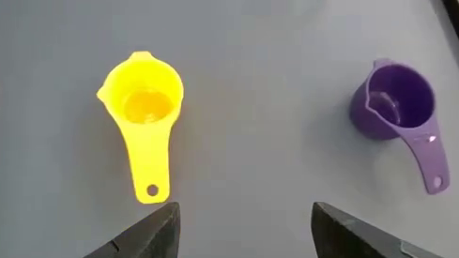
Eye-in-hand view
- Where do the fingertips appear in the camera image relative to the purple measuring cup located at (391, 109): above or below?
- Below.
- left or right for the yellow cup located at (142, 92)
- Left.
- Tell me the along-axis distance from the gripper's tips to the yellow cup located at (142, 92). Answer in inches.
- 8.7 in.
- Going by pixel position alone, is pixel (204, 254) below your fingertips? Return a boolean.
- True.
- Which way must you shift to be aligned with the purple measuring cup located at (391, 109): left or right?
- Right.
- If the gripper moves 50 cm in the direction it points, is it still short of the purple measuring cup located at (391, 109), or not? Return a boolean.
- False
